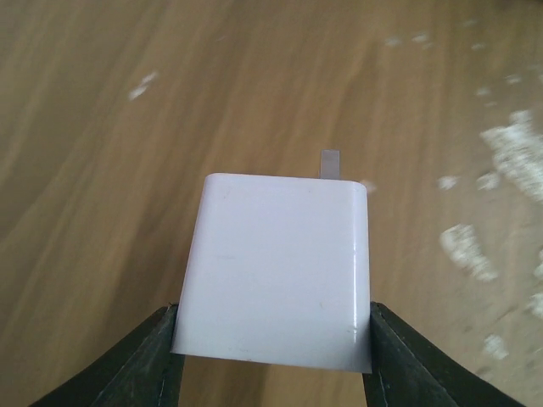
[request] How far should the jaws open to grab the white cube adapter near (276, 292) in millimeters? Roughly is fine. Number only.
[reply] 46
